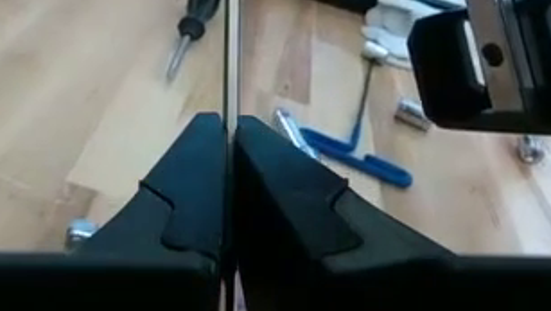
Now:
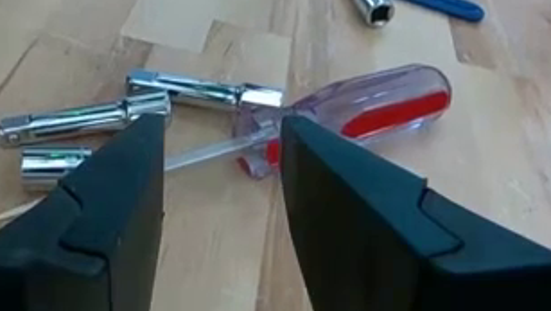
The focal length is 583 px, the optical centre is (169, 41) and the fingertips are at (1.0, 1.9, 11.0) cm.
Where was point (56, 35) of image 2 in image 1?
[3, 176]
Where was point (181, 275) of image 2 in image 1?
out of view
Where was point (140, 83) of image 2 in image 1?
[81, 234]
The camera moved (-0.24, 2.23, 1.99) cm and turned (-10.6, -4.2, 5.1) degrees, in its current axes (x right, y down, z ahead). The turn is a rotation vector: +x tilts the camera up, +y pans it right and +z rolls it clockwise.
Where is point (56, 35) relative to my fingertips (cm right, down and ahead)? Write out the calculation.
Same point in image 1: (3, 176)
Lens distortion: small
Without the rotation = (3, 176) rotated by (10.6, 4.2, -5.1) degrees = (59, 76)
Parallax in y = 76 - 35 = 41 px
Pixels from centre = 76 - 41 = 35 px
Depth = (focal length * move down - pixels from centre * move ahead) / parallax = (583 * 2.23 - 35 * 1.99) / 41 = (1300.09 - 69.65) / 41 = 1230.44 / 41 = 30.0 cm
Right of the camera = (x - centre x) * depth / focal length = (56 - 169) * 30.0 / 583 = -5.8 cm
Down from the camera = (y - centre y) * depth / focal length = (35 - 41) * 30.0 / 583 = -0.3 cm
Offset = (right, down, depth) - fingertips = (-5.8, -0.3, 30.0) - (1.0, 1.9, 11.0) = (-6.8, -2.2, 19.0) cm
Is that point where the fingertips would close? no
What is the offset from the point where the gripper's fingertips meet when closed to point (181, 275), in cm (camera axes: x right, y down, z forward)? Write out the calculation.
Same point in image 1: out of view, so can't triangulate
Depth by eye ~ 20.2 cm
Right of the camera = (x - centre x) * depth / focal length = (181 - 169) * 20.2 / 583 = 0.4 cm
Down from the camera = (y - centre y) * depth / focal length = (275 - 41) * 20.2 / 583 = 8.1 cm
Offset = (right, down, depth) - fingertips = (0.4, 8.1, 20.2) - (1.0, 1.9, 11.0) = (-0.6, 6.2, 9.2) cm
Is that point where the fingertips would close? no
